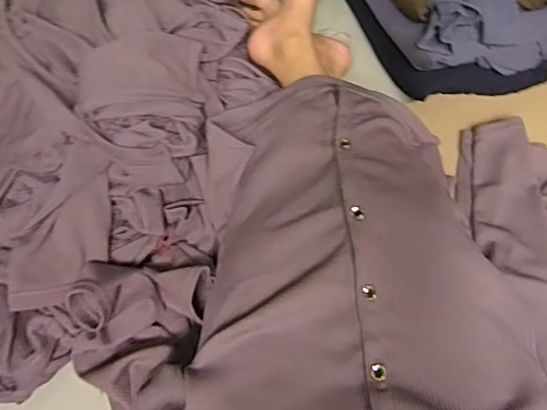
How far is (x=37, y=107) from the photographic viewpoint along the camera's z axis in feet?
2.19

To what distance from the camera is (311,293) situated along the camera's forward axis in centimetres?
49.2

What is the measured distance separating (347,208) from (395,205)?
0.159 ft

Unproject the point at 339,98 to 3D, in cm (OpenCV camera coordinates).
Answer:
(8.1, -12.6, 59.0)

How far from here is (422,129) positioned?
0.67 metres

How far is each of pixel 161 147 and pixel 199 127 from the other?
6.0 cm

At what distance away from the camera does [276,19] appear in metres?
0.72

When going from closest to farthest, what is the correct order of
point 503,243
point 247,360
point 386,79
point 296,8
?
point 247,360
point 503,243
point 296,8
point 386,79

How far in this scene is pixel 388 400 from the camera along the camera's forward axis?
0.42 metres

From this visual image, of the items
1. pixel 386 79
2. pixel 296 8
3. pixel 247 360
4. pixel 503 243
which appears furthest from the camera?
pixel 386 79

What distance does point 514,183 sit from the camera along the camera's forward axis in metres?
0.64

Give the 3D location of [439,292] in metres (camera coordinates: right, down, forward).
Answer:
(0.157, 0.081, 0.467)

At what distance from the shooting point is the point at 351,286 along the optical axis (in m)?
0.48

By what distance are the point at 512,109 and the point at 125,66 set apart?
556mm

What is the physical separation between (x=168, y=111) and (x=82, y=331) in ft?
0.89

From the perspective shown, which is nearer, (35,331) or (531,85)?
(35,331)

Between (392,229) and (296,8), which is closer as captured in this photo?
(392,229)

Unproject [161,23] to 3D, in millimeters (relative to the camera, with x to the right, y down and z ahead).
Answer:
(-141, -236, 670)

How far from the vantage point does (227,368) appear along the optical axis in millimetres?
486

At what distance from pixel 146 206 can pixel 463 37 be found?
458 millimetres

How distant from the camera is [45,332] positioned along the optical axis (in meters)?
0.62

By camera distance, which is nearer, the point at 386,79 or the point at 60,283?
the point at 60,283

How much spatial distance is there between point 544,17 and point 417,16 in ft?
0.61
